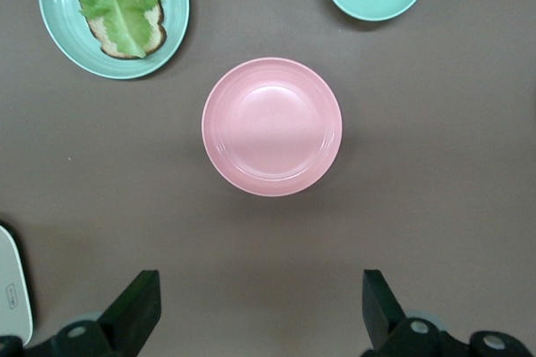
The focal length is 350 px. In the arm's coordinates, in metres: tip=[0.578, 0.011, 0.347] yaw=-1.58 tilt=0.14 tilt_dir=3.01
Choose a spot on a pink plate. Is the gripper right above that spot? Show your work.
Pink plate: at (273, 127)
Where the gripper would land: (281, 134)
Offset right in the picture ≈ -0.011 m
Offset up in the picture ≈ 0.011 m
Picture right, in the arm's axes = (cos(yaw), sin(yaw)) = (cos(-1.58), sin(-1.58)) = (-0.009, -1.000)
Picture up, in the arm's axes = (-sin(yaw), cos(yaw)) = (1.000, -0.009)
Move = offset right · picture right + offset up · picture up = -0.011 · (-0.009, -1.000) + 0.011 · (1.000, -0.009) = (0.011, 0.011) m
Goal = tip + move = (0.578, 0.011) + (0.011, 0.011) = (0.589, 0.022) m
Distance to move = √(0.011² + 0.011²) = 0.016 m
Lined up (within 0.02 m)? 0.016 < 0.02, so yes
